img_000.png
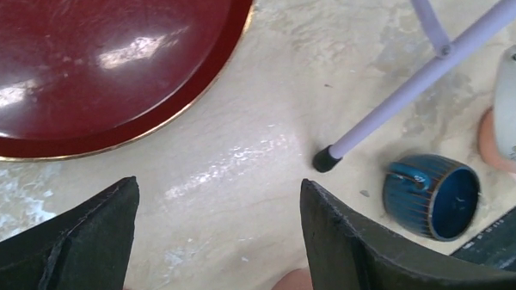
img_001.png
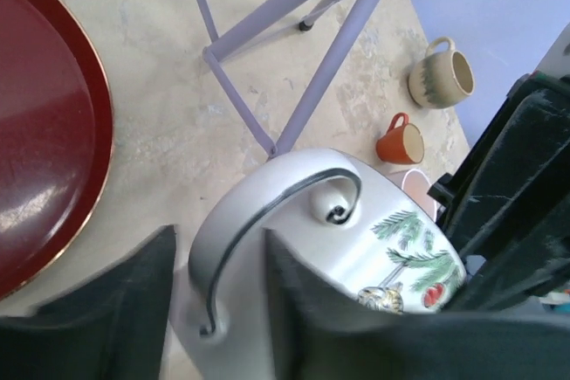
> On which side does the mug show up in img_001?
right
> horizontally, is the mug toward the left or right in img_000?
right
